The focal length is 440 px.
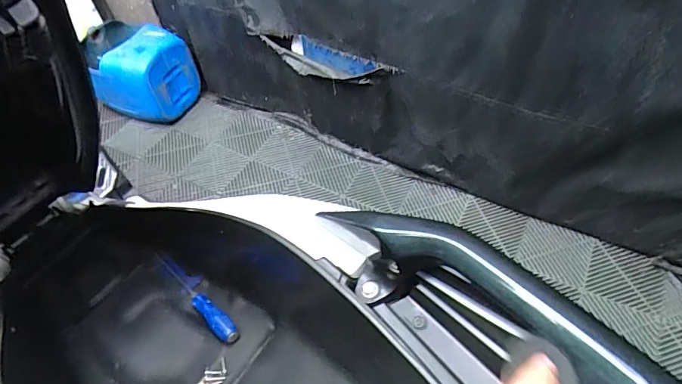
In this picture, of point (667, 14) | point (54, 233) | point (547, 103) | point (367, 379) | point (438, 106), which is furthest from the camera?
point (438, 106)

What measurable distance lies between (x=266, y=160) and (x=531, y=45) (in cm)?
103.9

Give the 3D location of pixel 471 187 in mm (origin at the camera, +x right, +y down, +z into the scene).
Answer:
(437, -16, 1468)

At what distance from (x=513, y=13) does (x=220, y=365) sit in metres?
0.912

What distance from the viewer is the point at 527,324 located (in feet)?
1.094

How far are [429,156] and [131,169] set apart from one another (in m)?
1.142

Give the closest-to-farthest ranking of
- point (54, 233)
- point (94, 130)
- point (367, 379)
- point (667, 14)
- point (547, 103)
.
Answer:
point (367, 379), point (94, 130), point (54, 233), point (667, 14), point (547, 103)

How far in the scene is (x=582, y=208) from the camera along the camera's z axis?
1.307 m

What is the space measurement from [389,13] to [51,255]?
922 mm

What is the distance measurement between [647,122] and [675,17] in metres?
0.248

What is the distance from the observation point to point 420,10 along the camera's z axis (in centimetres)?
110.1

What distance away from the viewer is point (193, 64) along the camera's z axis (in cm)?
175.6

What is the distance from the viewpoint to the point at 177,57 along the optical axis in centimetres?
171.7

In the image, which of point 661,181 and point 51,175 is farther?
point 661,181

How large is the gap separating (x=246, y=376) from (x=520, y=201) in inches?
41.40

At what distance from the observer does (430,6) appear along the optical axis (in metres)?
1.083

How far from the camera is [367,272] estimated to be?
450 millimetres

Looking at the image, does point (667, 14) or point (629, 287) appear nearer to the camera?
point (667, 14)

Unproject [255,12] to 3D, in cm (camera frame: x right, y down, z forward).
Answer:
(-27.3, -57.6, 140.3)

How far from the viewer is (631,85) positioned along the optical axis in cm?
93.9

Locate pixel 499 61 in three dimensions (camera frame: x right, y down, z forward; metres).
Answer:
(0.385, -0.317, 1.064)

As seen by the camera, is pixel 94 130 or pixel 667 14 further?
pixel 667 14

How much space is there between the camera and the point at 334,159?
166.1 centimetres
